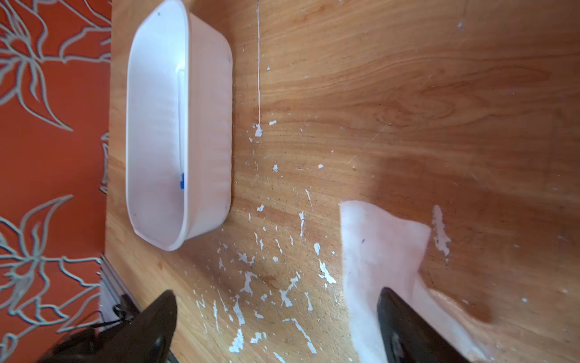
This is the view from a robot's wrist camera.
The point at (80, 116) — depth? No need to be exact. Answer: The camera is 559mm from the point at (80, 116).
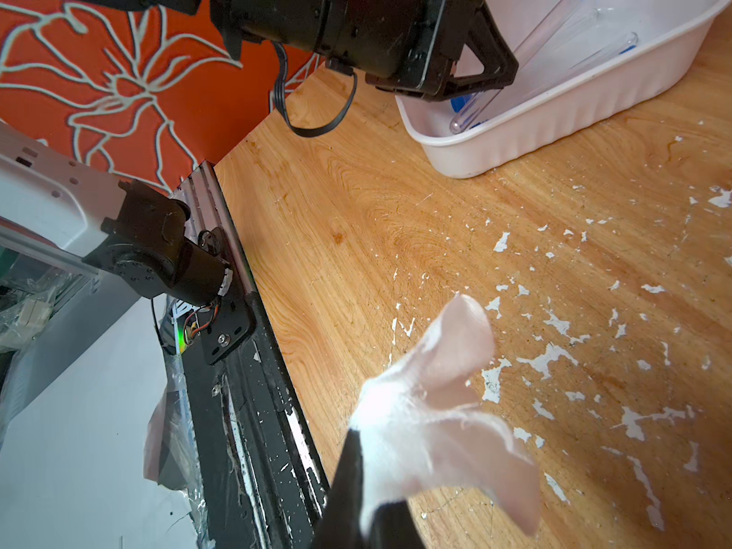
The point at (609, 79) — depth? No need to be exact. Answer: The camera is 232mm from the point at (609, 79).
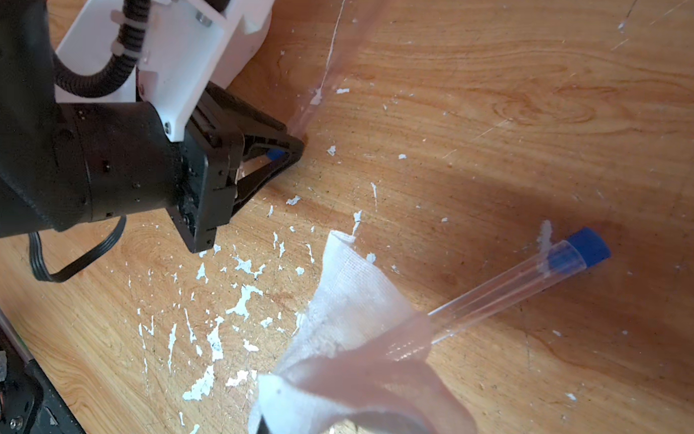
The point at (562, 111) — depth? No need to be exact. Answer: The camera is 211mm from the point at (562, 111).
